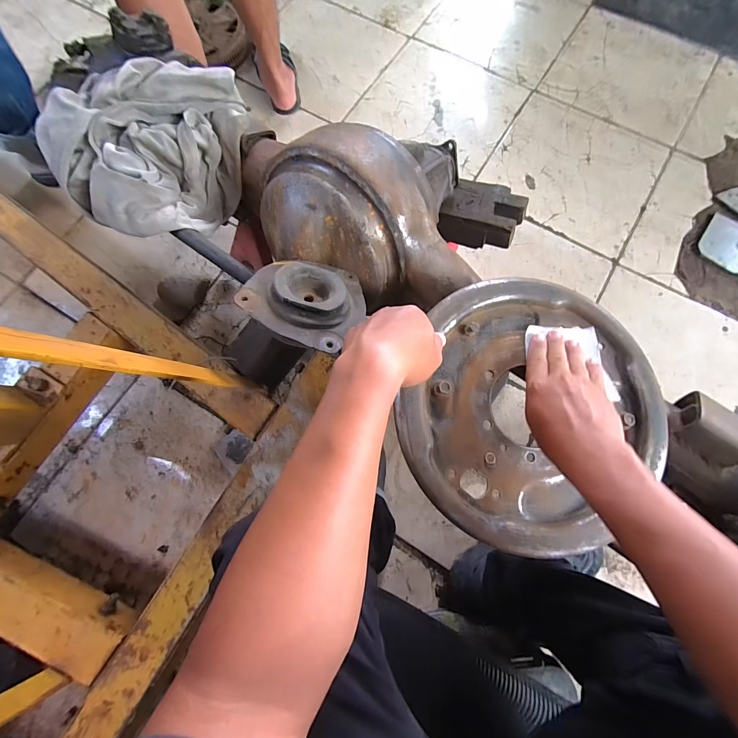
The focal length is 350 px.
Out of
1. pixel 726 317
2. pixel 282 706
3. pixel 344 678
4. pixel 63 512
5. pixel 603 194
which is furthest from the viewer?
pixel 603 194

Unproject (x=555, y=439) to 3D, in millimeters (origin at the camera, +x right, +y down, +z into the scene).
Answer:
(171, 65, 317)

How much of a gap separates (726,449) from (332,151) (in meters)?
0.551

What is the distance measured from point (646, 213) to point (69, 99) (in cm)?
115.0

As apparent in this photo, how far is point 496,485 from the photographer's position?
1.215ft

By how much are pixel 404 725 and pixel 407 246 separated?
0.471 metres

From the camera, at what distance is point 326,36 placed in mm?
1022

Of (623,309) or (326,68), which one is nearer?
(623,309)

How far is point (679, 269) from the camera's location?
0.816 metres

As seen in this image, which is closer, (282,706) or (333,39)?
(282,706)

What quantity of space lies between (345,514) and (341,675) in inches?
5.76

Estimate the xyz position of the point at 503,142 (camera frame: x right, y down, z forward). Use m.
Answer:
(0.359, -0.603, 0.924)

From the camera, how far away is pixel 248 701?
0.174m

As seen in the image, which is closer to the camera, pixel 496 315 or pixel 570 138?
pixel 496 315

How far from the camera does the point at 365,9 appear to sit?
1.040 m

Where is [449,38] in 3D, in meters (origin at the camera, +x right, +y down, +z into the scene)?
(0.237, -0.973, 1.021)

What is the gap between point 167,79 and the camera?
1.504ft

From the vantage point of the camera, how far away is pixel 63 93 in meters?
0.454

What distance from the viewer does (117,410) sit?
747 mm

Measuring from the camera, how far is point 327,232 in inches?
16.68

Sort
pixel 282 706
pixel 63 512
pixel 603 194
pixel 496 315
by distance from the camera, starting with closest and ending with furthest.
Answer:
1. pixel 282 706
2. pixel 496 315
3. pixel 63 512
4. pixel 603 194

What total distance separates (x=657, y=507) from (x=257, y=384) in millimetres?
548

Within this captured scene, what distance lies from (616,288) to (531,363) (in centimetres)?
62.5
